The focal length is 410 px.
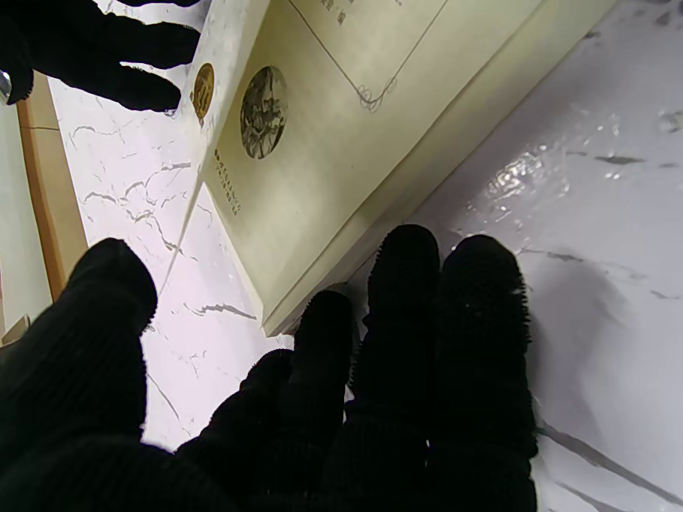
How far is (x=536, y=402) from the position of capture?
0.106m

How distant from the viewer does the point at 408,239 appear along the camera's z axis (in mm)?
108

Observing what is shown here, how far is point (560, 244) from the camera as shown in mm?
101

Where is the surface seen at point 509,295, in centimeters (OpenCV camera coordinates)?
(3.3, 0.8, 8.7)

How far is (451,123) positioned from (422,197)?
0.024 meters

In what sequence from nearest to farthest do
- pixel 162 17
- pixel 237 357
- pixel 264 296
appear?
pixel 264 296 → pixel 237 357 → pixel 162 17

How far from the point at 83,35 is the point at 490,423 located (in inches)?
8.88

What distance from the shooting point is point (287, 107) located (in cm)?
14.4

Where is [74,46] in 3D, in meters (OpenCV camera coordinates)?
(-0.125, -0.098, 0.181)

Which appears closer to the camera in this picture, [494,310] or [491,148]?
[494,310]

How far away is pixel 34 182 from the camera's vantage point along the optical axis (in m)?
0.645

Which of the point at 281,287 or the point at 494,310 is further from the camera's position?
the point at 281,287

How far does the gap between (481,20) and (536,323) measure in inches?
2.77

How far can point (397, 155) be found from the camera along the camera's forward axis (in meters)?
0.113

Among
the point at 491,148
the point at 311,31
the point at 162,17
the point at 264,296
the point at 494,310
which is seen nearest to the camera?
the point at 494,310

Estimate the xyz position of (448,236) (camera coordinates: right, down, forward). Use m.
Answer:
(0.030, -0.005, 0.121)

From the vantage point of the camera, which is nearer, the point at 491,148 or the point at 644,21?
the point at 644,21

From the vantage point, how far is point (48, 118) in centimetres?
74.9

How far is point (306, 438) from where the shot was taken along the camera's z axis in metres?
0.100

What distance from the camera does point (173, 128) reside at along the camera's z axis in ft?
0.816

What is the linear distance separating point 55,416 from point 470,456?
73 millimetres

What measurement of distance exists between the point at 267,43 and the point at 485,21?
8.5cm

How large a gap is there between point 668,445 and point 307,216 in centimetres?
10.5
